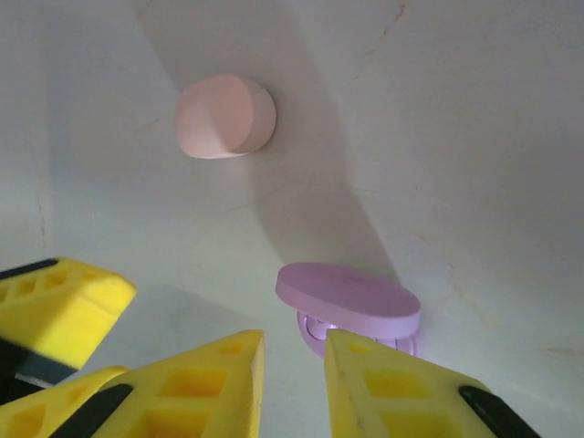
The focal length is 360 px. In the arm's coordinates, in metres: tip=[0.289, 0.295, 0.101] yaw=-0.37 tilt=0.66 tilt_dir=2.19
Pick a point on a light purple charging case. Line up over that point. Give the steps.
Light purple charging case: pixel (331, 296)
Going straight down, the gripper lands at: (354, 303)
Offset right in the image ≈ -0.009 m
Offset up in the image ≈ 0.001 m
Image right, in the arm's axes = (cos(yaw), sin(yaw)) = (cos(-0.37), sin(-0.37)) = (0.932, -0.362)
Image up, in the arm's axes = (-sin(yaw), cos(yaw)) = (0.362, 0.932)
Move = offset right × image right + offset up × image up = -0.009 × (0.932, -0.362) + 0.001 × (0.362, 0.932) = (-0.008, 0.004) m
New position = tip + move = (0.289, 0.295) + (-0.008, 0.004) = (0.281, 0.299) m
Distance to move = √((-0.008)² + 0.004²) = 0.009 m
Already lined up (within 0.02 m)? 0.009 < 0.02, so yes
